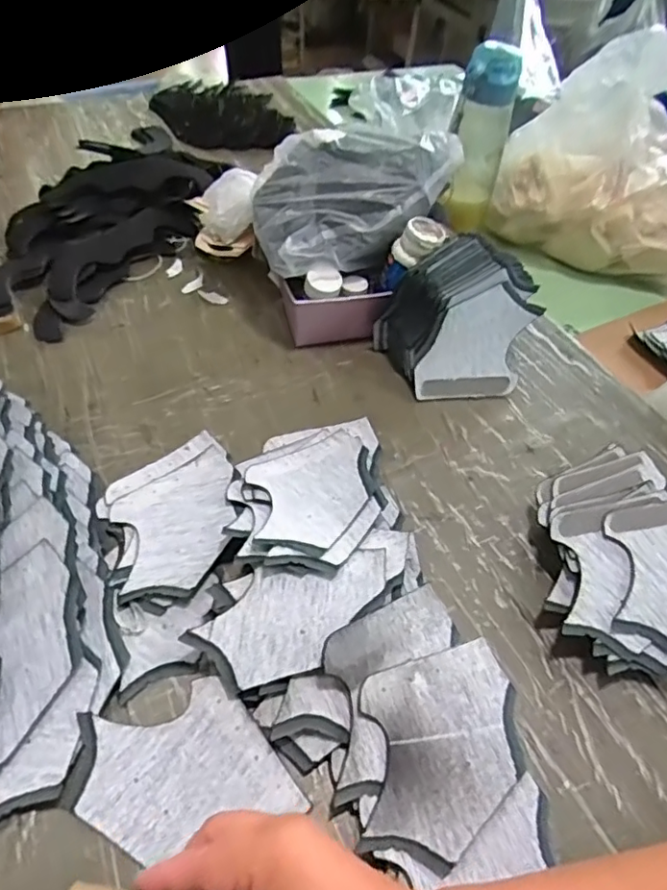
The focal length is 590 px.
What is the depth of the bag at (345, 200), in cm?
60.1
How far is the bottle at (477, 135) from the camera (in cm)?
76.0
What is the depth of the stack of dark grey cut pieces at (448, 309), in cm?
58.8
